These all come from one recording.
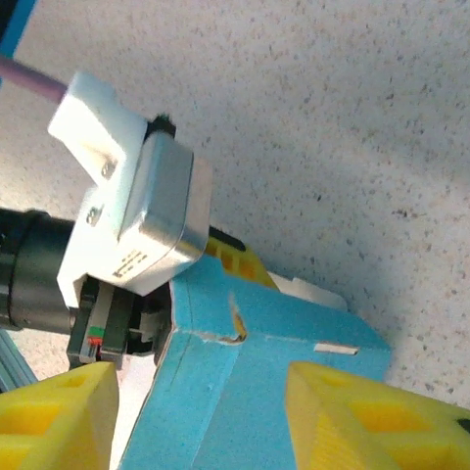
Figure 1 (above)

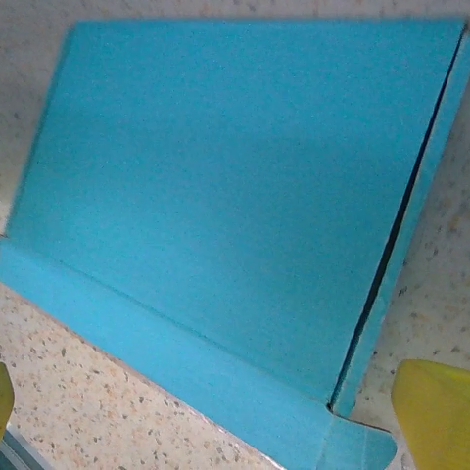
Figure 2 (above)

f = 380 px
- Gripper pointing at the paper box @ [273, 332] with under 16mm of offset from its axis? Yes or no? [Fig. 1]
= No
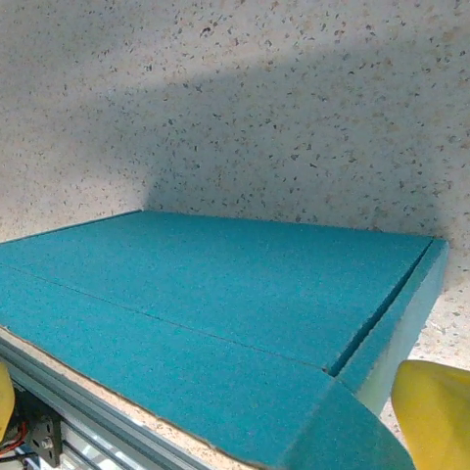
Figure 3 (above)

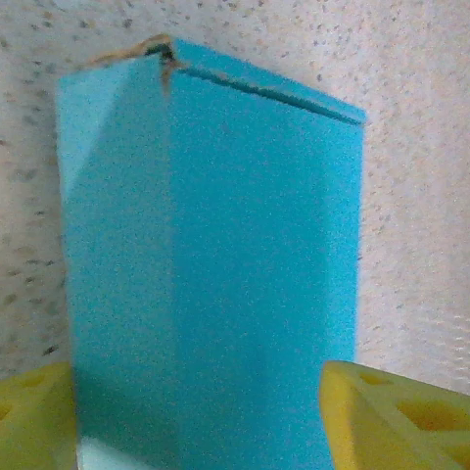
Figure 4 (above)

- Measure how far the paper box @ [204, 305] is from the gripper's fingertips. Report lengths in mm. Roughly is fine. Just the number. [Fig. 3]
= 27
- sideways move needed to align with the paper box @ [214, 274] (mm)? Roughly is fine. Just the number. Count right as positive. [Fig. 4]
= +3
